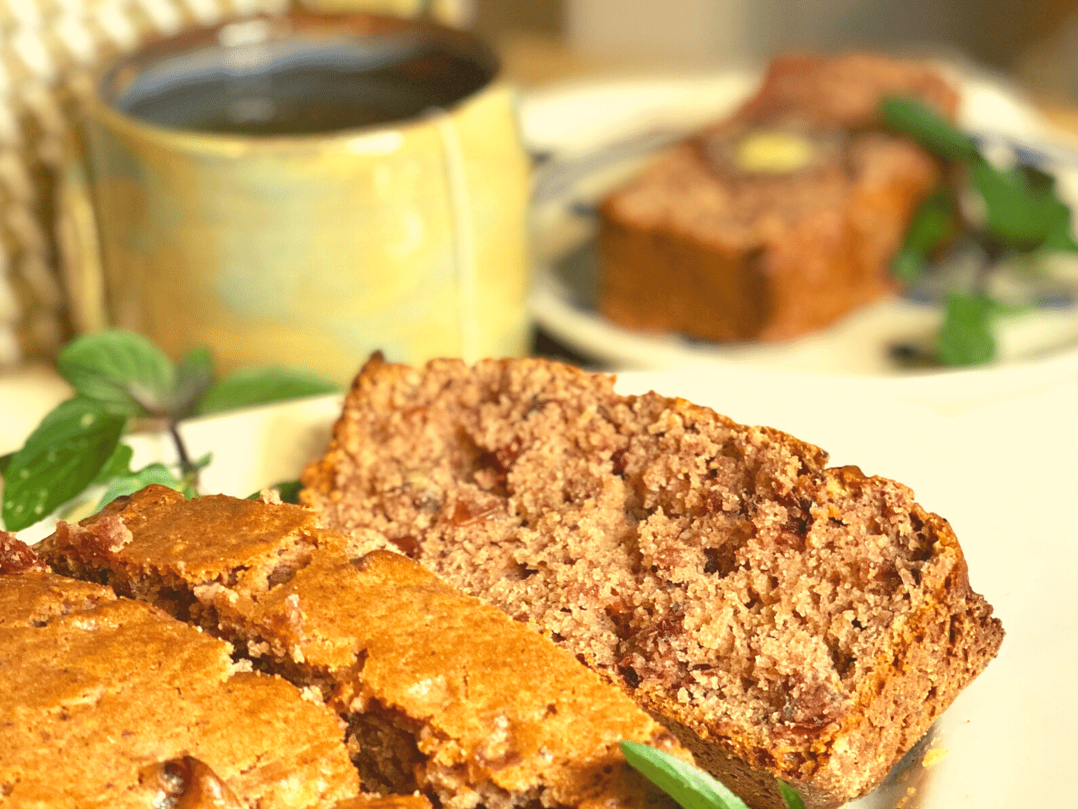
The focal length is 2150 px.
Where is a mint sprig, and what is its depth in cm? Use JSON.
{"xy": [123, 401], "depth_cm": 41.1}
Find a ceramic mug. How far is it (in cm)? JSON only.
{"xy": [305, 195], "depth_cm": 42.7}
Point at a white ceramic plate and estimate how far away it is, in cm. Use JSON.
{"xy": [868, 331], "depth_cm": 51.8}
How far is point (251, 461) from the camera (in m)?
0.408
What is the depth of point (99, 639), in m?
0.337
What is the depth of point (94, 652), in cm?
33.5
